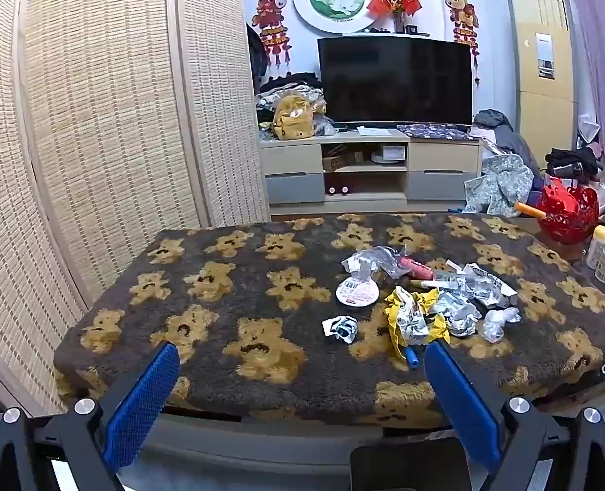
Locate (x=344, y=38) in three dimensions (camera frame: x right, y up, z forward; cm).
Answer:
(27.5, 139.0, 166.5)

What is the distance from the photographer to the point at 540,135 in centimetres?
148.2

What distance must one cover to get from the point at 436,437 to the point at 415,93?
6.606 feet

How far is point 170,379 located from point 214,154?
3.191ft

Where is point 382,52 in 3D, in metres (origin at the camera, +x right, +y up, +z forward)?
(0.535, 1.307, 1.676)

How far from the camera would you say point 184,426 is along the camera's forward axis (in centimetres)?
48.3

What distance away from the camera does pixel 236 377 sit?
1.217 ft

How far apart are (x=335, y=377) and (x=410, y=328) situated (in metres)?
0.116

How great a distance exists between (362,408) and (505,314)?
247 mm

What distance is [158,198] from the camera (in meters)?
0.830

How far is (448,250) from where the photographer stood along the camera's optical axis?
0.597 metres

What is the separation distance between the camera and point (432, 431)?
417 millimetres

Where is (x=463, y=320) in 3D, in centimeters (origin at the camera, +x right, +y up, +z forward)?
(23.4, -10.7, 38.5)

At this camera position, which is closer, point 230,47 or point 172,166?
point 172,166

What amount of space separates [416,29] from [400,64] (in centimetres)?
38.5

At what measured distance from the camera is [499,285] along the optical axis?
1.353ft

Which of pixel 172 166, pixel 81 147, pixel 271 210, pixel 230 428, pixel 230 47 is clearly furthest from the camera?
pixel 271 210

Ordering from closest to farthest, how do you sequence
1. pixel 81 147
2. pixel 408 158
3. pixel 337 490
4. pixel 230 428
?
pixel 230 428 → pixel 337 490 → pixel 81 147 → pixel 408 158

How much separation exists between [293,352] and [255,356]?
2.16 inches

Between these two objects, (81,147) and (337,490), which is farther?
(81,147)

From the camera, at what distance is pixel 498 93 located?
1.747m

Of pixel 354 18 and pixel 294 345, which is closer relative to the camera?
pixel 294 345

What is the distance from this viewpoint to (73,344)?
0.421 metres
